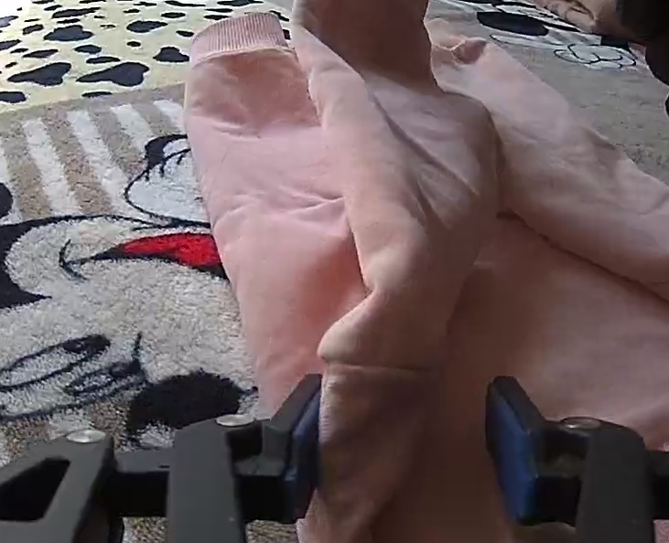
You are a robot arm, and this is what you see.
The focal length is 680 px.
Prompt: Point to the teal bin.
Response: This image doesn't seem to have a teal bin in it.

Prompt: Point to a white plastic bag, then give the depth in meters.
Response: I can't see the white plastic bag here.

Prompt: distance camera the pink garment seen at (410,233)
Answer in meters.
Response: roughly 0.160 metres

